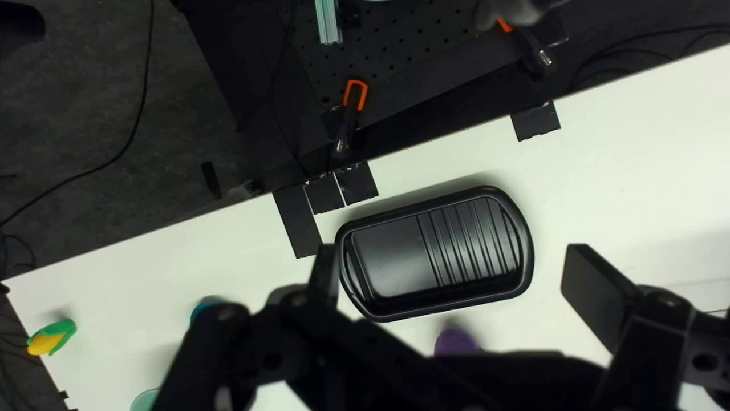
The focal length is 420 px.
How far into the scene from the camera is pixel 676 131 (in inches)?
18.46

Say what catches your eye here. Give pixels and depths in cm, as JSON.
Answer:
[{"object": "black ribbed tray", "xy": [436, 252], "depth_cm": 57.2}]

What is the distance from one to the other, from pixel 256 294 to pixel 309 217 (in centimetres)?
16.8

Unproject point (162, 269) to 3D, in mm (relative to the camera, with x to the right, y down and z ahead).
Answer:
(-345, 107, 707)

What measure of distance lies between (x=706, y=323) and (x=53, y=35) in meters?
2.082

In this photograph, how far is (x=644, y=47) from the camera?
1.067 meters

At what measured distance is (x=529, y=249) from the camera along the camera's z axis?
52.4 cm

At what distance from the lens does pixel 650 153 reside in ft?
1.578

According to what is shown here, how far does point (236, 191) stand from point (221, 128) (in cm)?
24.7

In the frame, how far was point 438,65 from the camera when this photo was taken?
507 millimetres

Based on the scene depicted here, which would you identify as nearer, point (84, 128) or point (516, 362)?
point (516, 362)

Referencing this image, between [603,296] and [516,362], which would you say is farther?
[603,296]

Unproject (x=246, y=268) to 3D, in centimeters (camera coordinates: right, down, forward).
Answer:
(-19.1, 9.8, 66.6)

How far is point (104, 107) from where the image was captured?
163.8 cm

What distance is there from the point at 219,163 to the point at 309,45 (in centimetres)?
114.2

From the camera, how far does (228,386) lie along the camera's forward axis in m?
0.087

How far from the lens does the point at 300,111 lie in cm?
56.8

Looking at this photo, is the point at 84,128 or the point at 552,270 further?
the point at 84,128
